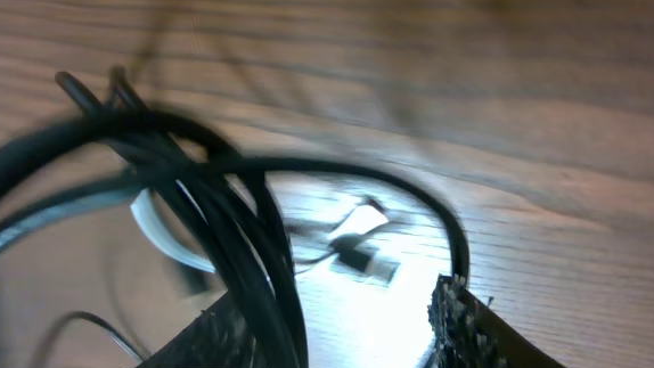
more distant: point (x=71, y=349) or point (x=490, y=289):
point (x=71, y=349)
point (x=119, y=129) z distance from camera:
201 mm
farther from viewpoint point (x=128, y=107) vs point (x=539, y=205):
point (x=128, y=107)
